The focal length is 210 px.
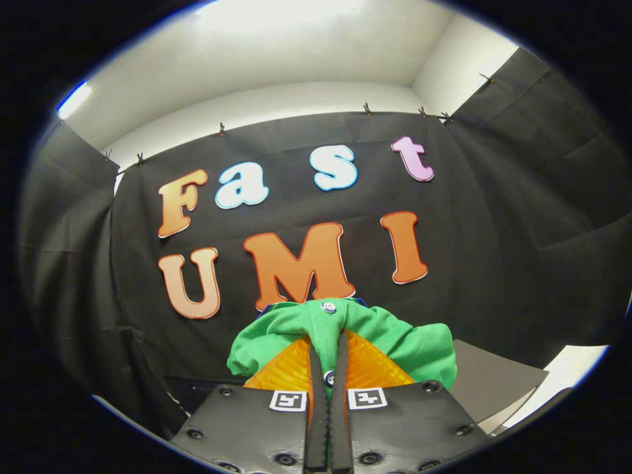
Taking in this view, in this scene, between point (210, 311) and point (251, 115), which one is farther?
point (251, 115)

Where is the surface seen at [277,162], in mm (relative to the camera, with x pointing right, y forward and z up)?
(-179, 902, 386)

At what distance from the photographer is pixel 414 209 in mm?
844

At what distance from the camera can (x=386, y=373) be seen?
0.079m

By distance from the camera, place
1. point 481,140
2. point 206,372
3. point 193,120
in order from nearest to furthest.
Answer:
point 206,372, point 481,140, point 193,120

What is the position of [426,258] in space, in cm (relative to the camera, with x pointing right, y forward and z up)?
(45.7, 79.5, -10.1)

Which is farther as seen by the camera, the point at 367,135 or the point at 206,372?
the point at 367,135

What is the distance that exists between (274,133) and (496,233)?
1297 mm

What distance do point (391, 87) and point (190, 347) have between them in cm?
330.7

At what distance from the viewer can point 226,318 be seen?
736 mm

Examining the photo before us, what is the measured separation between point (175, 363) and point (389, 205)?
1.358m

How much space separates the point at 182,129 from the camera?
1512 millimetres

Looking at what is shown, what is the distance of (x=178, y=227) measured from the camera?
807 millimetres

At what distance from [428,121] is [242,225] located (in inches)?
51.22

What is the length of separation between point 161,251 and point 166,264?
7.4 cm

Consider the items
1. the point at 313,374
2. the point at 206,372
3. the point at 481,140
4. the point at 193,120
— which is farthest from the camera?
the point at 193,120

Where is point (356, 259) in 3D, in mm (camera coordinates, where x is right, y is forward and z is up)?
(153, 791, -99)

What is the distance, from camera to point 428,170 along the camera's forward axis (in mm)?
898

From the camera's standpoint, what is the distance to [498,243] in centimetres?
79.1

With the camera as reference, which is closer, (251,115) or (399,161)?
(399,161)

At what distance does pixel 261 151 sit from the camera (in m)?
0.923

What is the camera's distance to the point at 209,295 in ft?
2.460

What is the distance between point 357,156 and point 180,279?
101.2cm
